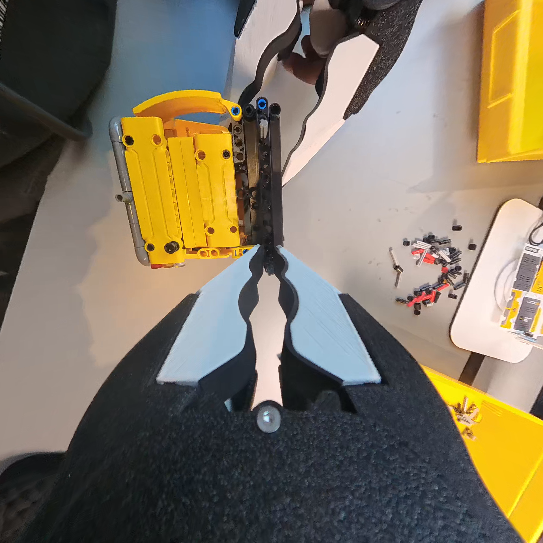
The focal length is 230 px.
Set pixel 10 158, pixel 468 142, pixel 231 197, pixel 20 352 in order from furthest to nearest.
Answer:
1. pixel 468 142
2. pixel 20 352
3. pixel 10 158
4. pixel 231 197

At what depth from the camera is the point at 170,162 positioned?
0.15m

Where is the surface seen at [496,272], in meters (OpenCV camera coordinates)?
(0.327, 0.002, 0.332)

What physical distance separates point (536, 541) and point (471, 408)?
5.52 inches

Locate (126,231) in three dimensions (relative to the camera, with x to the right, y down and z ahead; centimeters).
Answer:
(-15.2, -4.2, 23.9)

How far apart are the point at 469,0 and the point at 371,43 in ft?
0.94

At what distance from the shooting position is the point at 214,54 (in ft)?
0.76

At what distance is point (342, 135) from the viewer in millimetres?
266

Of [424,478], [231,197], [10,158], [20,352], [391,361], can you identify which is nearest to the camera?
[424,478]

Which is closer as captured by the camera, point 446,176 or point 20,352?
point 20,352

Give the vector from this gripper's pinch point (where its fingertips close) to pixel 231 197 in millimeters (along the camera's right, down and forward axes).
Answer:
(-27, -36, 1)

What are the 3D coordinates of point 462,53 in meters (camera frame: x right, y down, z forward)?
(0.234, -0.266, 0.278)

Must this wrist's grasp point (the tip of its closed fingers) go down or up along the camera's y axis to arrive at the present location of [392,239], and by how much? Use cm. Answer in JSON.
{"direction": "up", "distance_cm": 2.7}

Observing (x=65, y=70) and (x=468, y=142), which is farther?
(x=468, y=142)

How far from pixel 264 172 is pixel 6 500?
16.29 inches

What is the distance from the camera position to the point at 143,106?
13.4 cm

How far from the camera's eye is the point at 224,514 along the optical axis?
3.9 centimetres

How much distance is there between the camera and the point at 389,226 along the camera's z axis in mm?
294

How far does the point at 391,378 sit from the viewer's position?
0.06 meters

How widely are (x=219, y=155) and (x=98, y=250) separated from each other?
0.18 metres

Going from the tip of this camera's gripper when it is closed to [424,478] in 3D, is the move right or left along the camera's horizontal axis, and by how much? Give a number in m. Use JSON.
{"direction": "right", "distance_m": 0.029}

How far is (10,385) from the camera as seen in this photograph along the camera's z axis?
23.9 cm

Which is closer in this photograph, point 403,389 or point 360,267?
point 403,389

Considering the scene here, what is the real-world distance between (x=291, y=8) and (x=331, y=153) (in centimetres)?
14.5

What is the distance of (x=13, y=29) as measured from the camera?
0.531 ft

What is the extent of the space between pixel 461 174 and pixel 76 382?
0.53 meters

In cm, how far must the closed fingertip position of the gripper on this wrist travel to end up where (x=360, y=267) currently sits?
18.3
